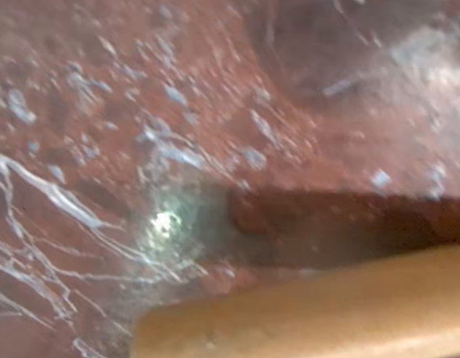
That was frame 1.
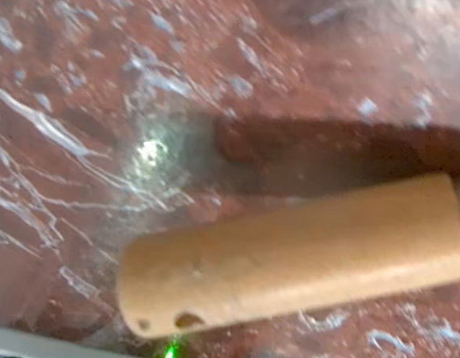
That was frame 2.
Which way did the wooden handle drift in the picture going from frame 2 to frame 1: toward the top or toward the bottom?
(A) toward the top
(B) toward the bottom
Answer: B
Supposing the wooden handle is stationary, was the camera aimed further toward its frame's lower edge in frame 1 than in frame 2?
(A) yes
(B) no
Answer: B
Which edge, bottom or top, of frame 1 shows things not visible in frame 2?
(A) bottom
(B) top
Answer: B
